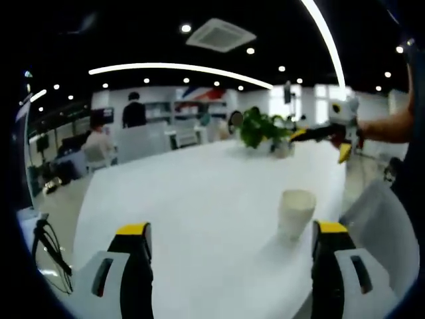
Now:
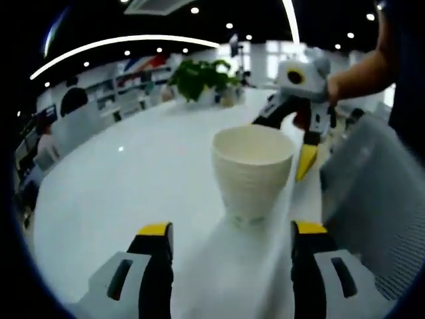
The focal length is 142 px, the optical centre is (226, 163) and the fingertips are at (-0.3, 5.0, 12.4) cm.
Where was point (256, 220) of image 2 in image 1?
[293, 238]
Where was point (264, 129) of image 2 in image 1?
[302, 192]
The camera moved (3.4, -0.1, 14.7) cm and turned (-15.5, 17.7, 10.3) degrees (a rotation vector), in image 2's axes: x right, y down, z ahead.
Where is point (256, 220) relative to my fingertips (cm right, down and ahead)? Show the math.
Same point in image 1: (293, 238)
Lens distortion: too large to triangulate
Estimated depth ≈ 14.3 cm
Right of the camera ≈ 3.2 cm
Down from the camera ≈ 6.3 cm
From the fingertips = (right, down, depth) - fingertips = (3.2, 6.3, 14.3) - (-0.3, 5.0, 12.4) = (3.5, 1.3, 1.9) cm
Would the fingertips close on that exact spot? no
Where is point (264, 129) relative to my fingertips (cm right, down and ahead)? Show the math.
Same point in image 1: (302, 192)
Lens distortion: too large to triangulate
Estimated depth ≈ 13.4 cm
Right of the camera = (x - centre x) · depth / focal length = (264 - 226) · 13.4 / 142 = 3.6 cm
Down from the camera = (y - centre y) · depth / focal length = (129 - 163) · 13.4 / 142 = -3.2 cm
From the fingertips = (right, down, depth) - fingertips = (3.6, -3.2, 13.4) - (-0.3, 5.0, 12.4) = (3.9, -8.2, 1.0) cm
Would the fingertips close on that exact spot? no
